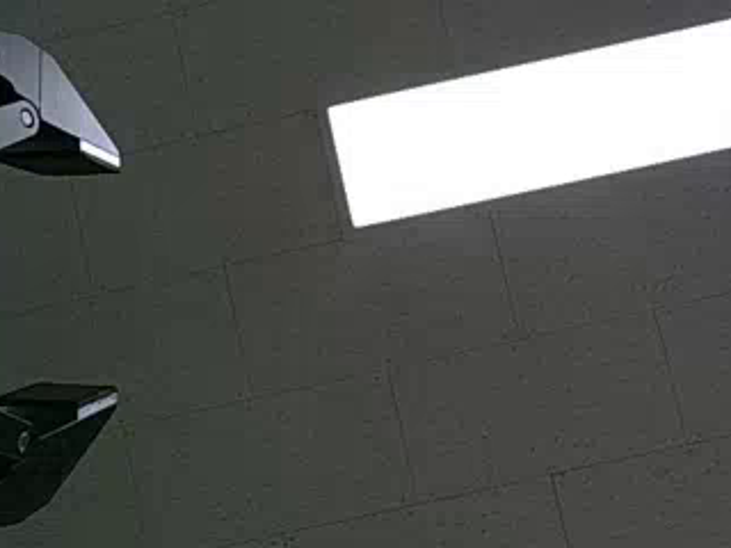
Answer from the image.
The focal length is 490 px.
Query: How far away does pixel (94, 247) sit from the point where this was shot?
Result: approximately 1042mm
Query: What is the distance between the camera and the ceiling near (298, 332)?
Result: approximately 1063mm
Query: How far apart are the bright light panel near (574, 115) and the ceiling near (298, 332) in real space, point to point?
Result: approximately 776mm
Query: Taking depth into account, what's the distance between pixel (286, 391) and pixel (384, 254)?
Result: approximately 366mm
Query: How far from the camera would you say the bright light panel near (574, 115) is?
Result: approximately 1130mm
